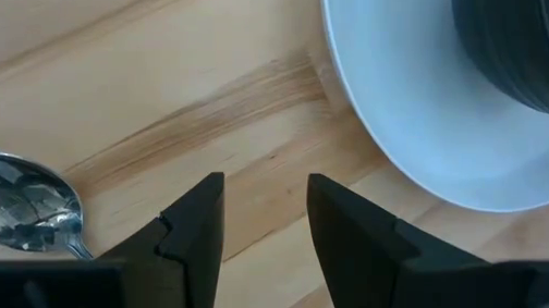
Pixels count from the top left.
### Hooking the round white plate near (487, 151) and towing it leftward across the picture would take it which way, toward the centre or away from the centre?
Toward the centre

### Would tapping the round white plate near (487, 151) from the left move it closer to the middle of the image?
No

